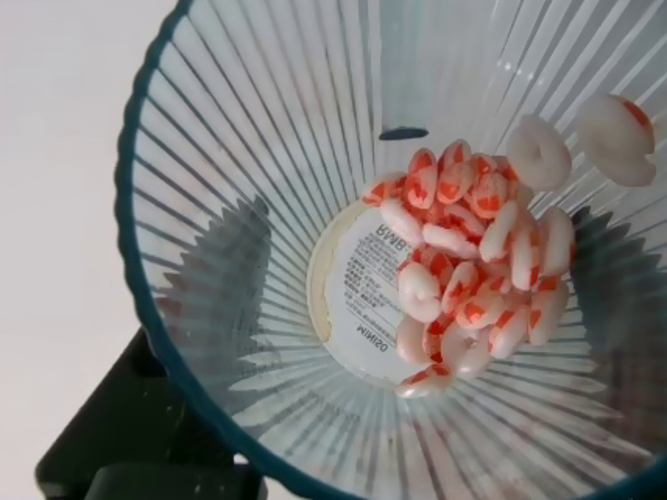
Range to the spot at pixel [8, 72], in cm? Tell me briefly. Looking through the camera, the spot at pixel [8, 72] is about 31.9 cm away.
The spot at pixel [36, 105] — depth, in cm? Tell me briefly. Measured from the camera, the spot at pixel [36, 105] is 31.8 cm away.
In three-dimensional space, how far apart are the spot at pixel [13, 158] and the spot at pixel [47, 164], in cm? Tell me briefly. The distance from the spot at pixel [13, 158] to the spot at pixel [47, 164] is 2.4 cm.
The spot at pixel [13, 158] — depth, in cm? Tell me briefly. The distance from the camera to the spot at pixel [13, 158] is 32.5 cm.
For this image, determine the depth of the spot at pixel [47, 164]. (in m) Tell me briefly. Seen from the camera, the spot at pixel [47, 164] lies at a depth of 0.321 m.
